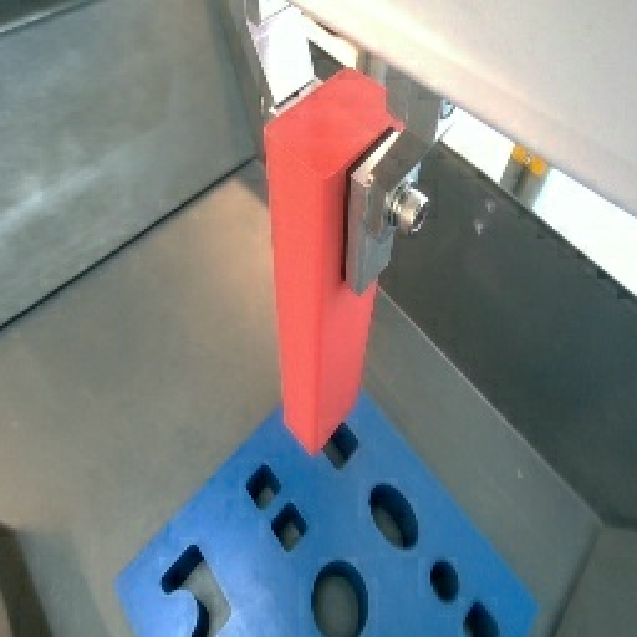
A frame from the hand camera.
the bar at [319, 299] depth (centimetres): 14
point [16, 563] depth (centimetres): 32
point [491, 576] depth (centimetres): 30
